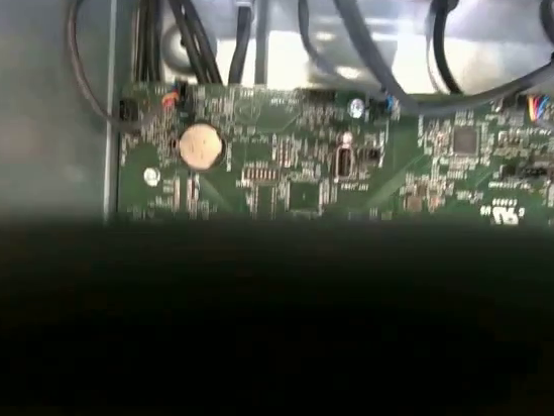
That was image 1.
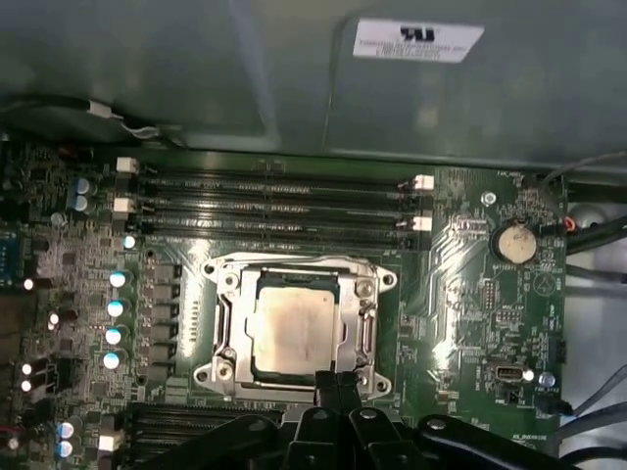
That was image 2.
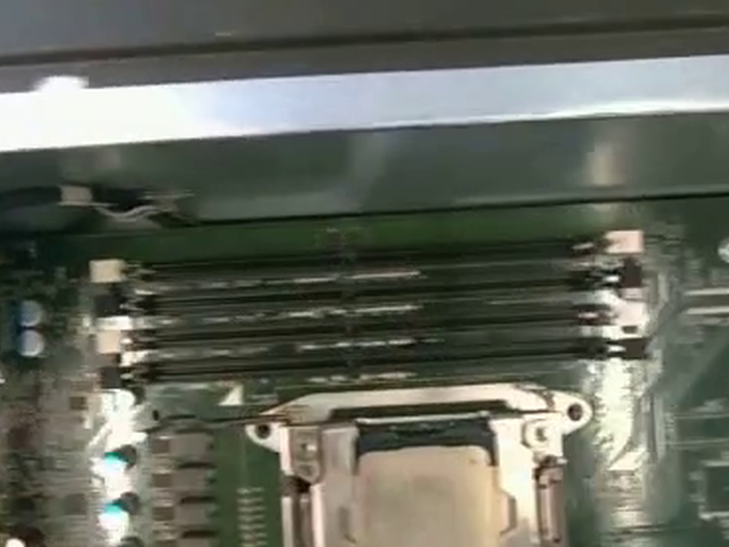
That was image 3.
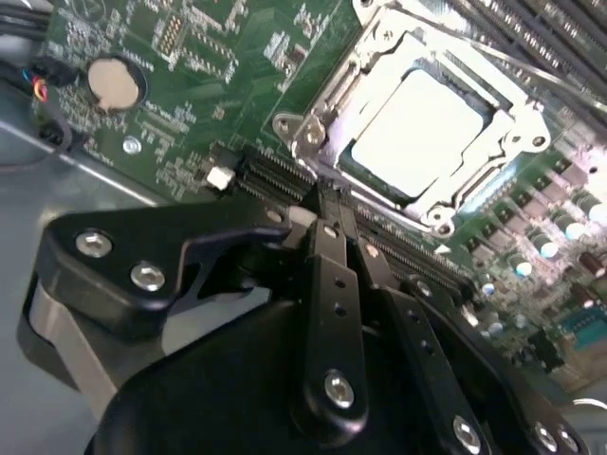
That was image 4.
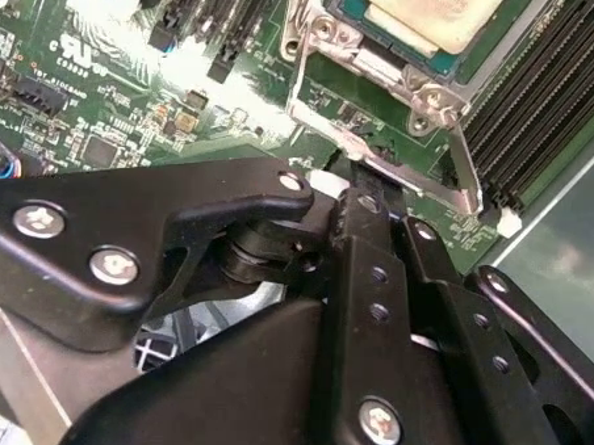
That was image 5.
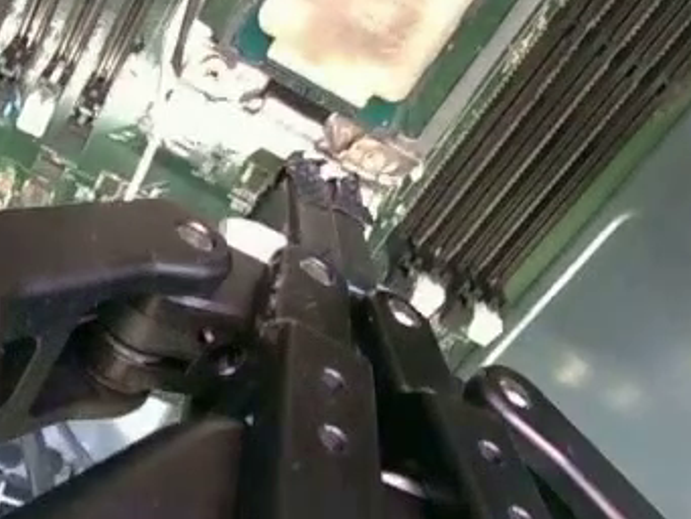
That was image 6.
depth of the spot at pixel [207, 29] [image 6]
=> approximately 19.3 cm
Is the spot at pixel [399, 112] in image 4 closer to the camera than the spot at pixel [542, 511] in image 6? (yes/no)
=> no
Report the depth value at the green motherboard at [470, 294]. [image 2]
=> approximately 20.5 cm
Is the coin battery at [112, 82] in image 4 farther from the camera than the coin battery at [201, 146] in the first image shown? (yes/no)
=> no
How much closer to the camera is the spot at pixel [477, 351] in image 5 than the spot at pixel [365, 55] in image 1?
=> 5.5 cm
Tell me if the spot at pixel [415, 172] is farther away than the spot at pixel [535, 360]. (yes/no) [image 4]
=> no
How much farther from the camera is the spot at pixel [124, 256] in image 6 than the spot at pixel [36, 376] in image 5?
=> 3.3 cm
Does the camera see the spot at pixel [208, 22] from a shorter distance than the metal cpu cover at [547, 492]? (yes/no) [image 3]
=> yes
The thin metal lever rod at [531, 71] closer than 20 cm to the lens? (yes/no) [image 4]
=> yes
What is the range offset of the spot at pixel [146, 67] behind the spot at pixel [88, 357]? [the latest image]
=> approximately 9.4 cm
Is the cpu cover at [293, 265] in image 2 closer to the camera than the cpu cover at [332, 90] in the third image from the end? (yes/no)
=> no
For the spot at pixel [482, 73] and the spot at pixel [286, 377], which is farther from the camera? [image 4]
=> the spot at pixel [482, 73]
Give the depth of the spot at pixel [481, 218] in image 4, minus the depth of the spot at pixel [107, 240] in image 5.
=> 10.7 cm
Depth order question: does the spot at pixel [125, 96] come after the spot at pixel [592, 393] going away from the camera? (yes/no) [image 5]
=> yes
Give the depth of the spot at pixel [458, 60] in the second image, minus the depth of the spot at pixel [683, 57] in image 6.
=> -10.6 cm
